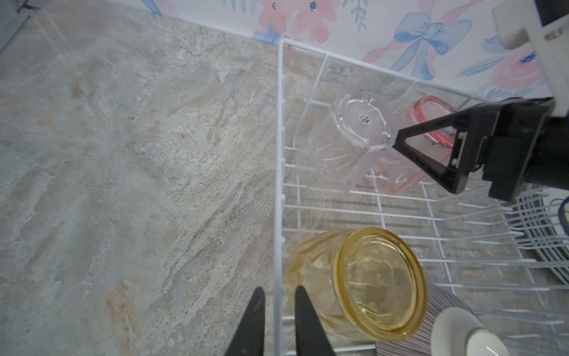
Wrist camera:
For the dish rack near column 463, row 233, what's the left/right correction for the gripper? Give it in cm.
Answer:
28.7 cm to the right, roughly.
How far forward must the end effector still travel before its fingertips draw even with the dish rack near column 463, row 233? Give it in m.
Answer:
Something like 0.177 m.
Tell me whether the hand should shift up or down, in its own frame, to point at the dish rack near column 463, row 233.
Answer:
You'd move down.
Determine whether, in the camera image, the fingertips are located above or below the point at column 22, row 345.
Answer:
In the camera image, the fingertips are above the point at column 22, row 345.
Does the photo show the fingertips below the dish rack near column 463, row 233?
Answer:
Yes.
